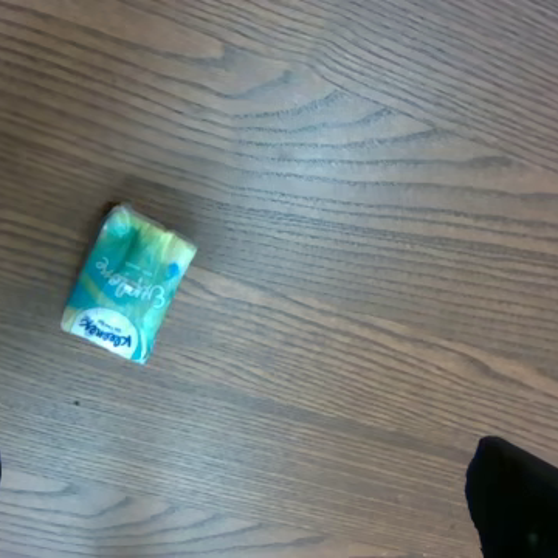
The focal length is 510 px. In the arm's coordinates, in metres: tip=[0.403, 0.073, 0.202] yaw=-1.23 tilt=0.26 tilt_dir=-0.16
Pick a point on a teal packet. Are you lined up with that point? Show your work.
Teal packet: pixel (140, 256)
Going straight down, the gripper lands at: (183, 267)
Error right in the picture ≈ -0.022 m
Error up in the picture ≈ 0.006 m
Picture right, in the arm's axes = (cos(yaw), sin(yaw)) = (cos(-1.23), sin(-1.23)) = (0.334, -0.942)
Picture up, in the arm's axes = (-sin(yaw), cos(yaw)) = (0.942, 0.334)
Move = error right × picture right + error up × picture up = -0.022 × (0.334, -0.942) + 0.006 × (0.942, 0.334) = (-0.002, 0.023) m
Target = tip + move = (0.403, 0.073) + (-0.002, 0.023) = (0.401, 0.096) m
Length of the move = √((-0.002)² + 0.023²) = 0.023 m
Lined up (within 0.02 m)? 0.023 ≥ 0.02, so no
